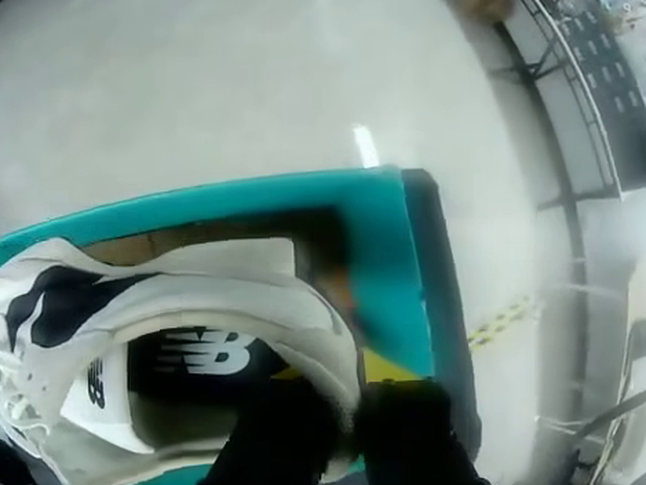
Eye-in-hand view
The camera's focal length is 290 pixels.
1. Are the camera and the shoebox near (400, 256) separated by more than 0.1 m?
Yes.
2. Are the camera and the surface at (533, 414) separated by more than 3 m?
No.
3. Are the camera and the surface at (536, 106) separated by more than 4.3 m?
No.
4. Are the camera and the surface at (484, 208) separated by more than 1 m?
Yes.
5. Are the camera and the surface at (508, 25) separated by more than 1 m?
Yes.
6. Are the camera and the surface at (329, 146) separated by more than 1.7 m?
No.
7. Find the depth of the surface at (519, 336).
1.60 m.
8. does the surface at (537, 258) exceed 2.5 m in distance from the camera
No.
